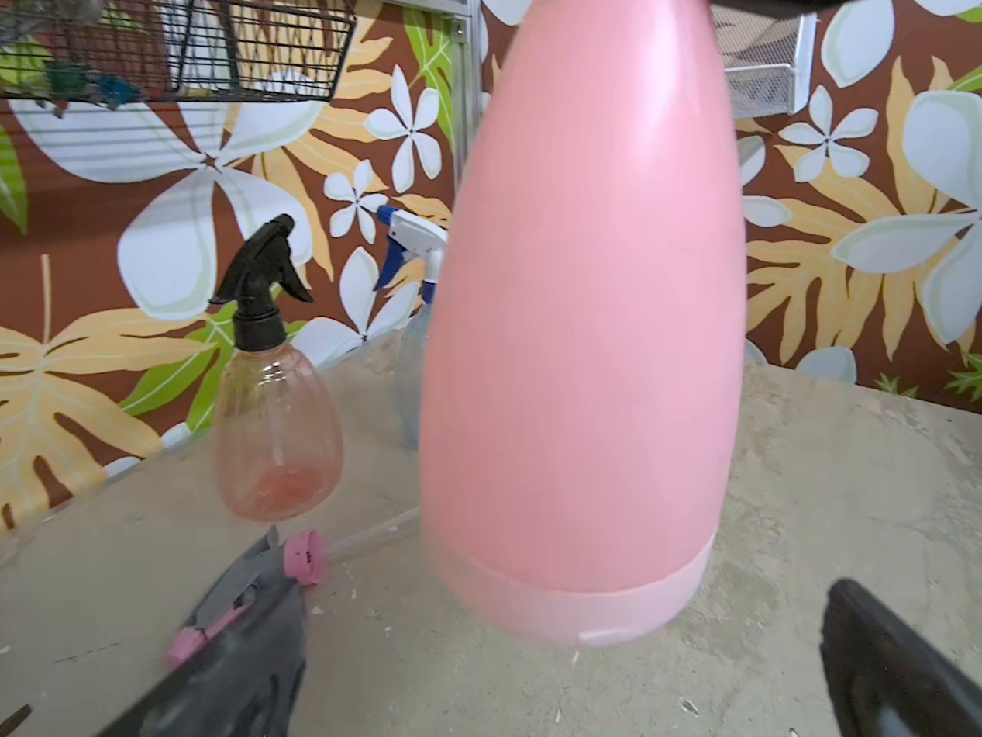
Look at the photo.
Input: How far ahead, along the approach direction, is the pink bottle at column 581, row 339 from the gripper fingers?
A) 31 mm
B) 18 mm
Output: A)
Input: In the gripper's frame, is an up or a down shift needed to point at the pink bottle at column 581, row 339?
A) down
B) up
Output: B)
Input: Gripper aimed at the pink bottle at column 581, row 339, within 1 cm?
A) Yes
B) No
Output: B)
